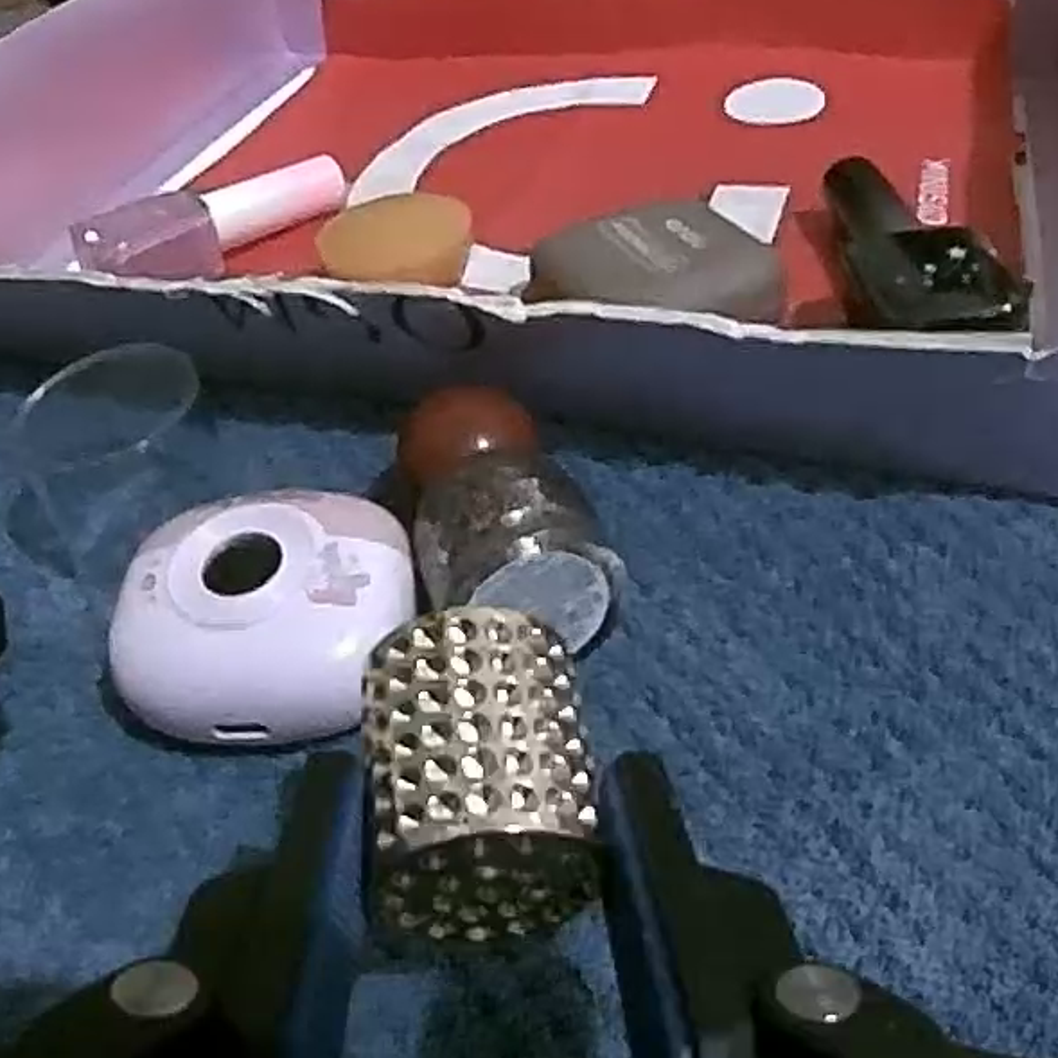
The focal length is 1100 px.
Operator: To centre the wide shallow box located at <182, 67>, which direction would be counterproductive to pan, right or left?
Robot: right
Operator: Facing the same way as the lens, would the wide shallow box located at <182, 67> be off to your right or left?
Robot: left
